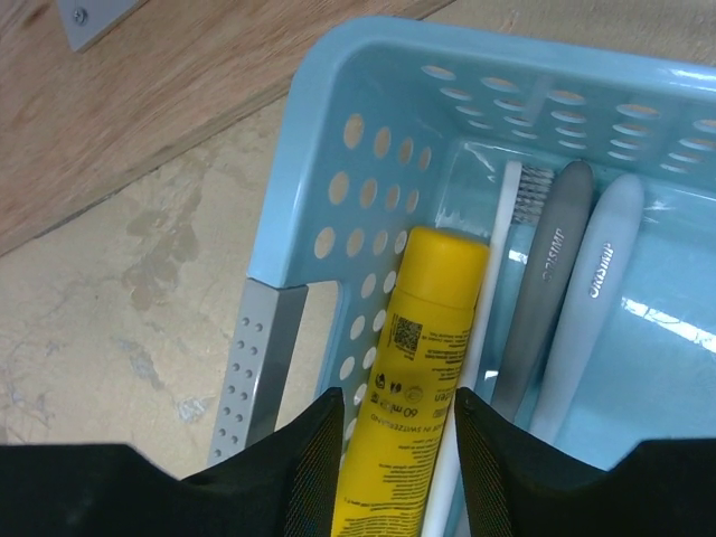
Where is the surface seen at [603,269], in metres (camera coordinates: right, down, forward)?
(0.080, 0.000, 0.150)

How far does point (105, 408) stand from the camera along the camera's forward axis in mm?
283

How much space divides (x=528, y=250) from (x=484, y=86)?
0.07 meters

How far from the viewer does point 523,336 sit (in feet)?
0.54

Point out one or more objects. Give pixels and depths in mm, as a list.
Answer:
- blue basket [304,190]: 116 mm

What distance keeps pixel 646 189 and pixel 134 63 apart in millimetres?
225

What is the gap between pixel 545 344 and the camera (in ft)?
0.54

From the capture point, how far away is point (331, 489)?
11.0cm

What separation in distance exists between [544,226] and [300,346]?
0.385ft

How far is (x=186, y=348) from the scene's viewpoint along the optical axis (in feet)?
0.83

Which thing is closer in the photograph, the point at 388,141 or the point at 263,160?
the point at 388,141

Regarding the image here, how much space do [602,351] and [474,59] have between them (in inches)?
4.46

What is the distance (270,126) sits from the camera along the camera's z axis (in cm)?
22.0

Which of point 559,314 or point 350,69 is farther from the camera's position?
point 559,314

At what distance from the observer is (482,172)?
17.4 centimetres

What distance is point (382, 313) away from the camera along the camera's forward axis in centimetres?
17.3

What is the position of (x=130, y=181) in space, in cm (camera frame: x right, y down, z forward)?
(-11.4, -4.4, 25.8)

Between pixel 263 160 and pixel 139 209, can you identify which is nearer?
pixel 263 160
